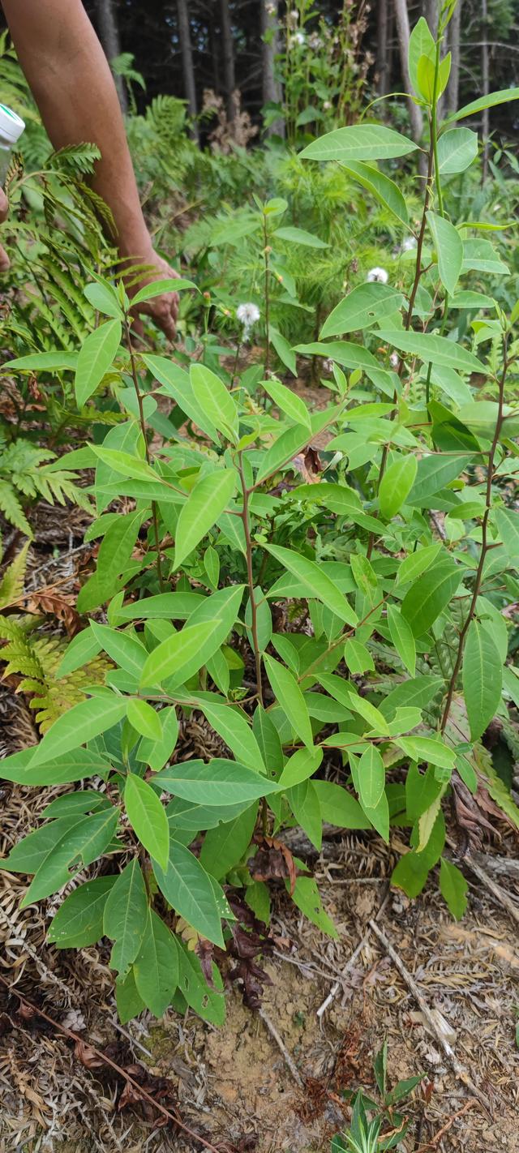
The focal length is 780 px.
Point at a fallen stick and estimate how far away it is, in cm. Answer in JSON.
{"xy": [431, 1019], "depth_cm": 80.1}
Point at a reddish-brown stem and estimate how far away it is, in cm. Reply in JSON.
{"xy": [482, 552], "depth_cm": 67.6}
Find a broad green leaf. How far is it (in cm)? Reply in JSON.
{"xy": [215, 782], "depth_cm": 57.5}
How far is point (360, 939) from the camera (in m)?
0.851
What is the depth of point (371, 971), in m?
0.828
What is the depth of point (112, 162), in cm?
115.6
